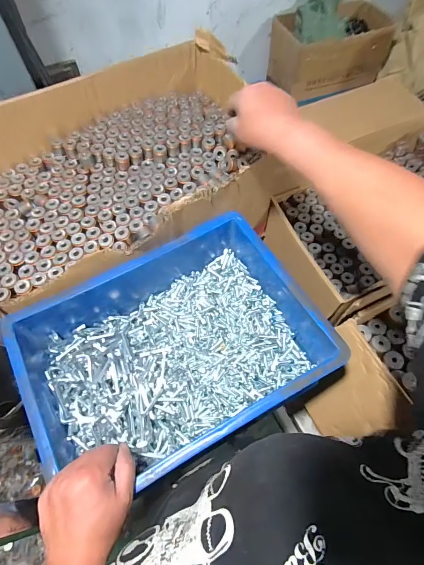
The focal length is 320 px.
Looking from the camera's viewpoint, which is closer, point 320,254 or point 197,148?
point 197,148

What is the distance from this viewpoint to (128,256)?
49.0 cm

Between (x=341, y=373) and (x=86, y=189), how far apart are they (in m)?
0.54

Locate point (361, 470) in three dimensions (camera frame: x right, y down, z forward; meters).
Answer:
(0.100, 0.126, 0.208)

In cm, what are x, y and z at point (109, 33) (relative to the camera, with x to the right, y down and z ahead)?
(-28.6, -69.3, 95.5)

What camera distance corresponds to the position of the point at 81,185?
1.810 feet

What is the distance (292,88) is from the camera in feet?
3.92

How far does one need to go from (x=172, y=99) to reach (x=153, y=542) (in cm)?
68.9

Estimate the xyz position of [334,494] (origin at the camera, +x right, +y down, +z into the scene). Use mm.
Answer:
(79, 137, 199)

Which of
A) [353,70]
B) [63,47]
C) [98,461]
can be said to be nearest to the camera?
[98,461]

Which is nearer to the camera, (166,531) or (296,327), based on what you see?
(166,531)

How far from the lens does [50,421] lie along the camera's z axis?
0.41 metres

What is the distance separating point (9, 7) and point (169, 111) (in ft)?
0.83

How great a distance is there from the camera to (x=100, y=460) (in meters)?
0.33

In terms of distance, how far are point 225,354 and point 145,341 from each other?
0.14 meters

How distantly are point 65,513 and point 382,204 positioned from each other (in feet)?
1.42

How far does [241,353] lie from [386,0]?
4.794ft

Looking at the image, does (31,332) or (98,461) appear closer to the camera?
(98,461)

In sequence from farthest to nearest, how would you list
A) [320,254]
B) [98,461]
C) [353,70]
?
[353,70]
[320,254]
[98,461]

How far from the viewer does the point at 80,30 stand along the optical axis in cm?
92.1

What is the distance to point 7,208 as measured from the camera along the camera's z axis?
1.728 feet

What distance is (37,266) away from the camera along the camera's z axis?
473 mm

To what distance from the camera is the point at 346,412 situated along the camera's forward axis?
0.55 meters
